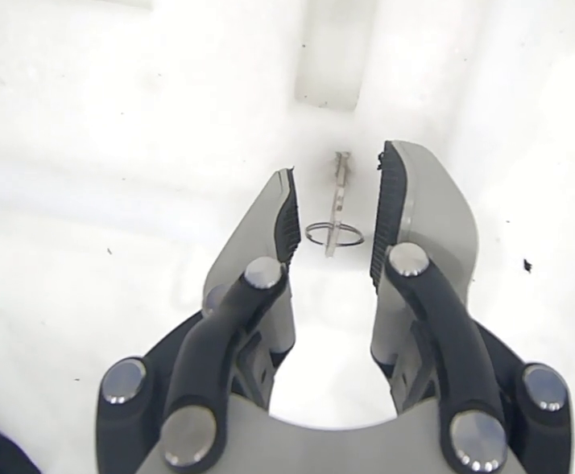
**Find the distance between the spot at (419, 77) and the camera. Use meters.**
I'd say 0.120 meters.

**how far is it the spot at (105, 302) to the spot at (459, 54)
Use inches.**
Somewhere around 8.9 inches.

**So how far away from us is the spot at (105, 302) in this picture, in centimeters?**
That's 24.2 centimeters.

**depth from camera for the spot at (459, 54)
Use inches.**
Maybe 4.4 inches.

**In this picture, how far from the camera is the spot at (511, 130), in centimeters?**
I'd say 14.6 centimeters.

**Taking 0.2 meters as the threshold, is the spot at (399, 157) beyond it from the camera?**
no

